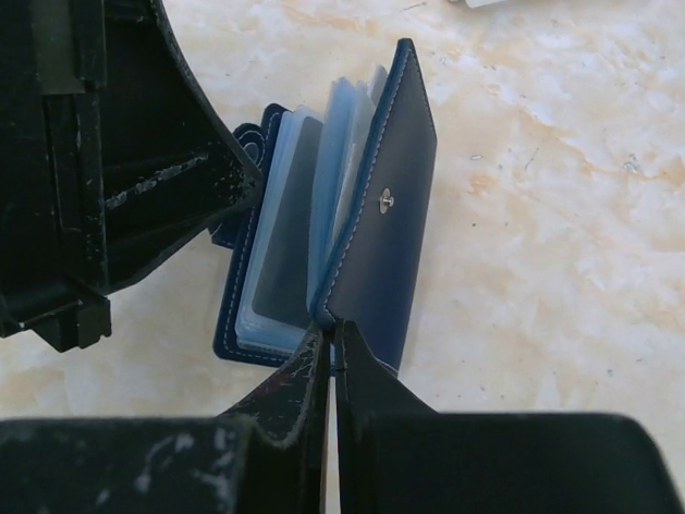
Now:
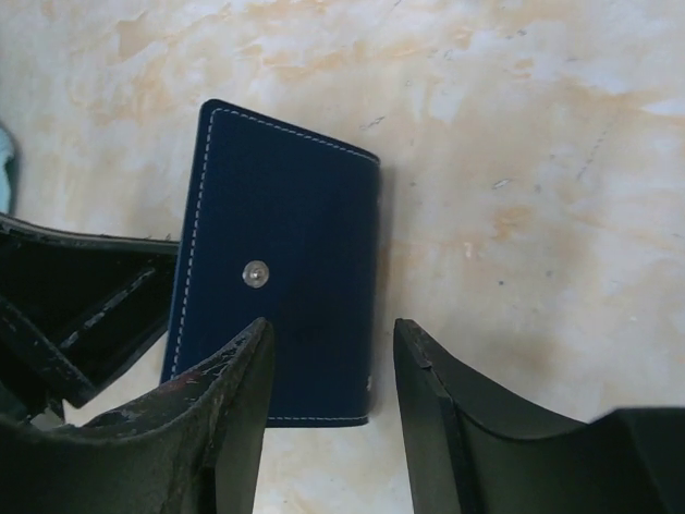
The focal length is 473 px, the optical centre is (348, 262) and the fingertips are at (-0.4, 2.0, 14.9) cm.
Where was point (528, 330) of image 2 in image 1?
[491, 260]
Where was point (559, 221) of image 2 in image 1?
[513, 191]
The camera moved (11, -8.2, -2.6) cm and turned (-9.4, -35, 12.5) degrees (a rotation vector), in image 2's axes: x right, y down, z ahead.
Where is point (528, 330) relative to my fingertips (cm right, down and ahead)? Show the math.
Match in image 1: (491, 260)
Lens distortion: small
Without the rotation = (491, 260) rotated by (9.4, 35, -12.5) degrees = (940, 62)
Parallax in x = 940 − 528 = 412 px
Pixels from centre = 940 − 348 = 592 px
Depth = (focal length × move right − pixels from centre × move ahead) / parallax = (473 × 11 − 592 × (-2.6)) / 412 = (5203 − (-1539.2)) / 412 = 6742.2 / 412 = 16.4 cm
Right of the camera = (x − centre x) × depth / focal length = (528 − 348) × 16.4 / 473 = 6.2 cm
Down from the camera = (y − centre y) × depth / focal length = (330 − 262) × 16.4 / 473 = 2.4 cm
Offset = (right, down, depth) − fingertips = (6.2, 2.4, 16.4) − (-0.4, 2.0, 14.9) = (6.6, 0.4, 1.5) cm
Would closing now pinch that exact spot? no
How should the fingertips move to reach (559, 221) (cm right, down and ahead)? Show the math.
Match in image 1: (513, 191)
Lens distortion: small
Without the rotation = (513, 191) rotated by (9.4, 35, -12.5) degrees = (980, -70)
Parallax in x = 980 − 559 = 421 px
Pixels from centre = 980 − 348 = 632 px
Depth = (focal length × move right − pixels from centre × move ahead) / parallax = (473 × 11 − 632 × (-2.6)) / 421 = (5203 − (-1643.2)) / 421 = 6846.2 / 421 = 16.3 cm
Right of the camera = (x − centre x) × depth / focal length = (559 − 348) × 16.3 / 473 = 7.3 cm
Down from the camera = (y − centre y) × depth / focal length = (221 − 262) × 16.3 / 473 = -1.4 cm
Offset = (right, down, depth) − fingertips = (7.3, -1.4, 16.3) − (-0.4, 2.0, 14.9) = (7.7, -3.4, 1.4) cm
Would closing now pinch that exact spot? no
